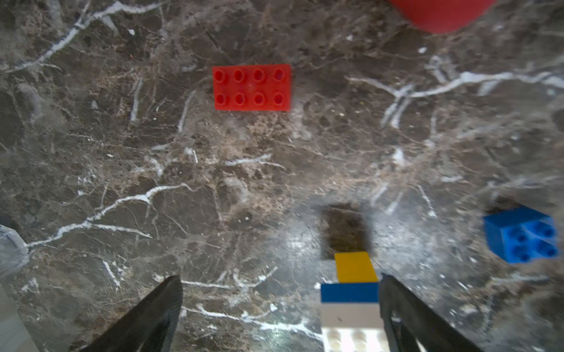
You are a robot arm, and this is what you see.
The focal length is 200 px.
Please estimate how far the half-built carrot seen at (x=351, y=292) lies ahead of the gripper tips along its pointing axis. About 3.7 cm along the axis.
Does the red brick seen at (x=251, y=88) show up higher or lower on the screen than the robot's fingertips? The red brick seen at (x=251, y=88) is higher in the picture.
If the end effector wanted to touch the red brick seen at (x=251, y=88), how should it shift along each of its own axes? Move 2.2 cm to the left, 7.6 cm up and 10.9 cm forward.
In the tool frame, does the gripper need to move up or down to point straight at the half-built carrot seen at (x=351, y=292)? The gripper should go down.
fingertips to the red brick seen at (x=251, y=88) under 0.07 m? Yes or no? no
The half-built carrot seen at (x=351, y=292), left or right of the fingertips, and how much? Around 5.6 cm to the right.
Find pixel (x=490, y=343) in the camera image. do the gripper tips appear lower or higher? In the camera image, the gripper tips appear higher than pixel (x=490, y=343).
